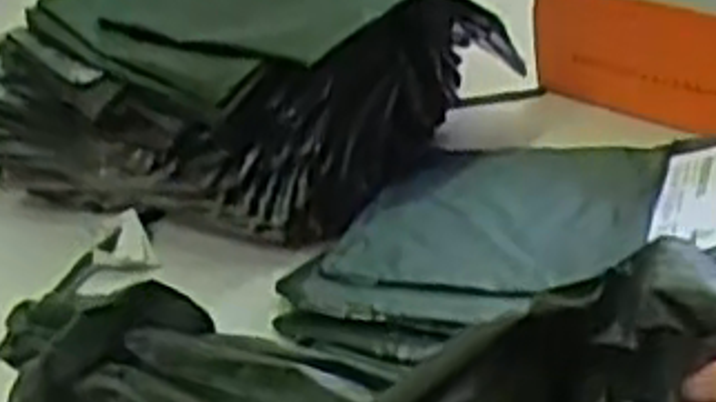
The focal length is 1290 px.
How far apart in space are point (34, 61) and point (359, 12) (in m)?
0.268

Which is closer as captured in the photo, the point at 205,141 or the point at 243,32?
the point at 205,141

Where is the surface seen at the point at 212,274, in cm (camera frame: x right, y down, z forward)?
(-11.2, 5.7, 99.9)

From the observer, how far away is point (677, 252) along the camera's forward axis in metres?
0.640

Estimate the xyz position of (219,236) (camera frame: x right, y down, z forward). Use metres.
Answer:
(-0.110, 0.028, 1.031)

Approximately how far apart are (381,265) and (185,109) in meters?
0.191

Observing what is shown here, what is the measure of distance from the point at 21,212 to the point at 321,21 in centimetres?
31.0

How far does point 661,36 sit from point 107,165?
0.481 metres

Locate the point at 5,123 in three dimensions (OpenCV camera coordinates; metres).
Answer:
(-0.301, -0.066, 1.123)

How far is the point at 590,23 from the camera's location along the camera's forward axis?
1.141 m

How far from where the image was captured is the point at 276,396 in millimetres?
739

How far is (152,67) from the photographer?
1.040 metres

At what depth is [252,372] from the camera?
746 millimetres

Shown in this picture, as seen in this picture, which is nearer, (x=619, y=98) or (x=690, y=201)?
(x=690, y=201)

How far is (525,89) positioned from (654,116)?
126 mm

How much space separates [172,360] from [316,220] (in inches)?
10.59

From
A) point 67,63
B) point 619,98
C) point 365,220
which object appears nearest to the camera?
point 365,220

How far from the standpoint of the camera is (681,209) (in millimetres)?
962

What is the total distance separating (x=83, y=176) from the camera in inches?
42.70

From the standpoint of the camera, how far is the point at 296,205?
3.267ft

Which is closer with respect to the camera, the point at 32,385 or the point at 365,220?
the point at 32,385

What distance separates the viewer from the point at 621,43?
1.151 meters

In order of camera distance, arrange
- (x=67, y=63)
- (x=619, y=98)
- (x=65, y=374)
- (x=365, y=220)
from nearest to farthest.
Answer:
(x=65, y=374) → (x=365, y=220) → (x=67, y=63) → (x=619, y=98)
